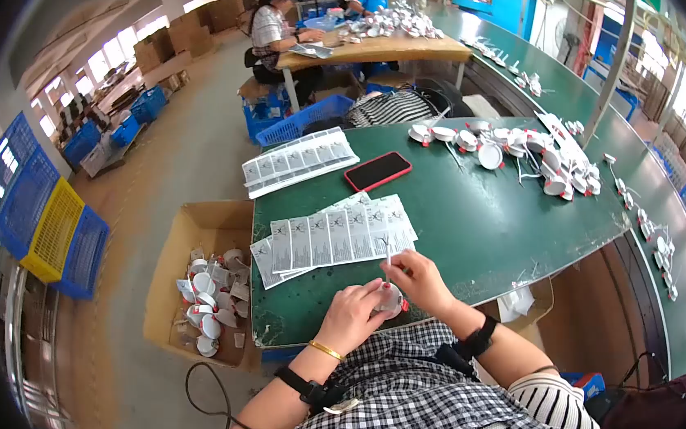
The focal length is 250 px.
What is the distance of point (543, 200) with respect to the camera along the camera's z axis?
0.53 m

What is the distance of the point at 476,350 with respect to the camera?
0.29 metres

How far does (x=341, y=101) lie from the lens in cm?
167.1

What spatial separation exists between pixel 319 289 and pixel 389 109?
29.10 inches

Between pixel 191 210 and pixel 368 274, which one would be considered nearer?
pixel 368 274

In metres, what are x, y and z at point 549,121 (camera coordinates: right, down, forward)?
(0.858, -0.399, 0.731)

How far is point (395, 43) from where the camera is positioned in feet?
4.17

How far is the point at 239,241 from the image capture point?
816 mm

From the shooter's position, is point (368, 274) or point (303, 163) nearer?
point (368, 274)

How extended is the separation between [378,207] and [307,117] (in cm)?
125.9

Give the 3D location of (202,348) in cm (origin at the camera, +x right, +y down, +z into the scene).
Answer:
(-39.2, 36.3, 54.1)

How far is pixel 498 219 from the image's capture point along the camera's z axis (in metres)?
0.52

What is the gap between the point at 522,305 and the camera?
87.7cm

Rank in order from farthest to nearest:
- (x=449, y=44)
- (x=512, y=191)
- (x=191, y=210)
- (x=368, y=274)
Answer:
1. (x=449, y=44)
2. (x=191, y=210)
3. (x=512, y=191)
4. (x=368, y=274)

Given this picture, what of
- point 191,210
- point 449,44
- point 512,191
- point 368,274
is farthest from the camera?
point 449,44

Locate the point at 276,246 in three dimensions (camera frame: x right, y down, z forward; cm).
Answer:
(-14.4, 6.9, 52.8)

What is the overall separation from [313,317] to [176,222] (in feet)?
1.89

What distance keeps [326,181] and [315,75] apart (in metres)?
1.45

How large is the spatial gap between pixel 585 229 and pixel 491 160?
357mm

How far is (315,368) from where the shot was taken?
12.08 inches

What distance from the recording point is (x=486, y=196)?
0.56 metres

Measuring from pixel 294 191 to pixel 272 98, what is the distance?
1.43m
